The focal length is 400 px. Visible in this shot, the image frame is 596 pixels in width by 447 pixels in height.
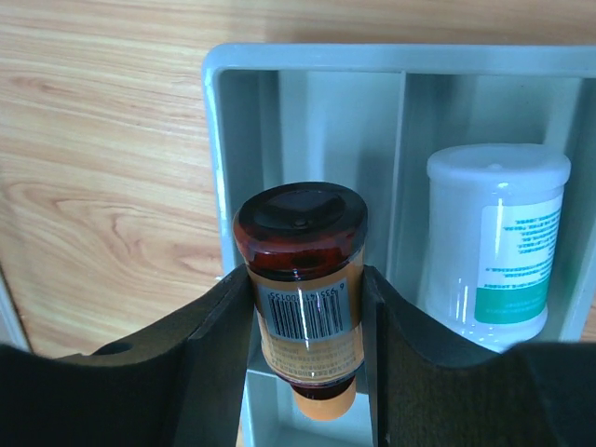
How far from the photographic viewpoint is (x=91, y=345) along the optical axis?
29.2 centimetres

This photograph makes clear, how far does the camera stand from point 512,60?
113 mm

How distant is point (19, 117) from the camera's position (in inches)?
8.95

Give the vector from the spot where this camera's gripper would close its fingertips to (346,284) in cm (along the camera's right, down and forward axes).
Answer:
(1.2, 0.1, -2.1)

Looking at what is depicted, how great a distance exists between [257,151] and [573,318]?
142 mm

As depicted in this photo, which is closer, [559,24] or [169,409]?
[169,409]

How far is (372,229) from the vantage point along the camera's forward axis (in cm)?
18.7

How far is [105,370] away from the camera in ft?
0.164

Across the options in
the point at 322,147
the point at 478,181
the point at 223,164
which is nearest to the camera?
the point at 478,181

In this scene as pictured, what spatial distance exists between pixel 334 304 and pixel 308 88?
93mm

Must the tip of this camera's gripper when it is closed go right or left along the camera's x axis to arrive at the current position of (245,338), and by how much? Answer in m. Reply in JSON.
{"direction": "left", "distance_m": 0.021}

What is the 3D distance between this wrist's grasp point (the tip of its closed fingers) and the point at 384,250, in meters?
0.055

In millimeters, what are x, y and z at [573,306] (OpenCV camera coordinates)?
(98, 30, 135)

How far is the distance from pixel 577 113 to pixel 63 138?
0.801 feet

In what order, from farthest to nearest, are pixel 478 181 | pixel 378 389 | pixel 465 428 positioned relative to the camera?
pixel 478 181 > pixel 378 389 > pixel 465 428

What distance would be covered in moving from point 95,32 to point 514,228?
0.653 feet

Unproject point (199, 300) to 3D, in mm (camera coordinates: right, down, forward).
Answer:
(-26, 20, 107)

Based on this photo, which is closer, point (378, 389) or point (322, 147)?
point (378, 389)

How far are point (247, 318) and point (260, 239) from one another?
0.028 meters

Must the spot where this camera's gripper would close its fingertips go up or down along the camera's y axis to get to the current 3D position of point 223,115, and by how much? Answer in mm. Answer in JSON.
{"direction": "up", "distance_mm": 59}

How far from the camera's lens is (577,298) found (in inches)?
5.27

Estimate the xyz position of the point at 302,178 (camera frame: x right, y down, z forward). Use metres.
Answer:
(0.002, -0.021, 0.188)

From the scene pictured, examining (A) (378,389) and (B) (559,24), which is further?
(B) (559,24)

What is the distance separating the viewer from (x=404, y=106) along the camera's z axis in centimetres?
15.7

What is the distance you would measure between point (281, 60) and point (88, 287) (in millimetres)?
209

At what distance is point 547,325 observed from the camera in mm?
151

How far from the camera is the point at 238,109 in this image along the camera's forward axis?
0.161 meters
